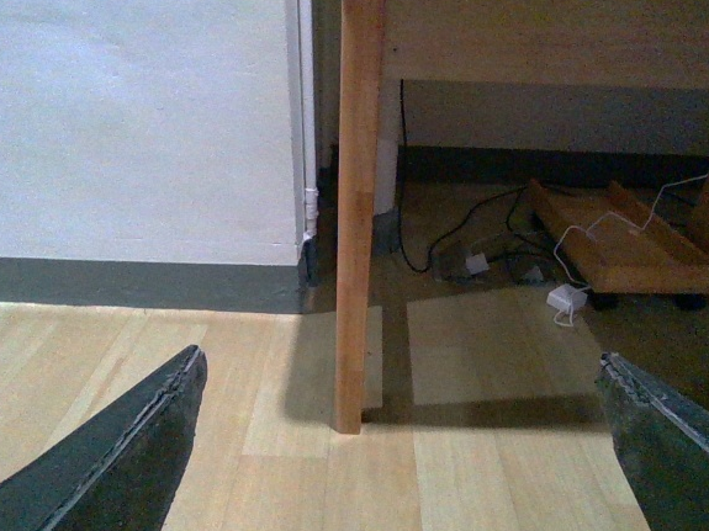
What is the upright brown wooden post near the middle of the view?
A table or desk leg
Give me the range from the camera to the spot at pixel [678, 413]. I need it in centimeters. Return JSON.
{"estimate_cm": 8.0}
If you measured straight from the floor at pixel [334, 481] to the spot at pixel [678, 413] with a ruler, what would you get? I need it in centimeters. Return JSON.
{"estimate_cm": 64.2}
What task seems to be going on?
Unclear; the open gripper isn't holding anything
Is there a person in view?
No
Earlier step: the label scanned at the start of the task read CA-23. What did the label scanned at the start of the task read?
CA-23
